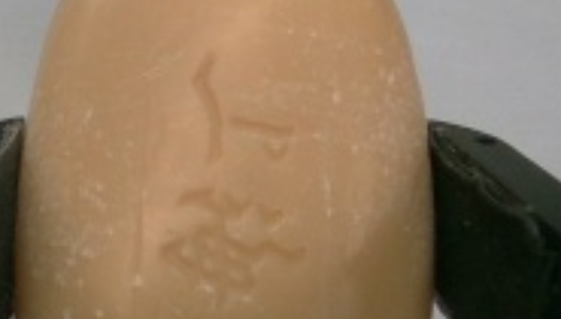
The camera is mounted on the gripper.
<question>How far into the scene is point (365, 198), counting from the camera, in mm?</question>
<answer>83 mm.</answer>
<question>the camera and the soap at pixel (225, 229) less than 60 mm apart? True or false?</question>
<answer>False.</answer>
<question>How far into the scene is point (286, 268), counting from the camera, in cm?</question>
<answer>7.7 cm.</answer>
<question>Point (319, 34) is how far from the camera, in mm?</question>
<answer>87 mm.</answer>
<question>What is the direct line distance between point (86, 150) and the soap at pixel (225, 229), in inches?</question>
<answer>0.8 in.</answer>
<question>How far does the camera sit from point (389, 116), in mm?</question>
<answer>88 mm.</answer>
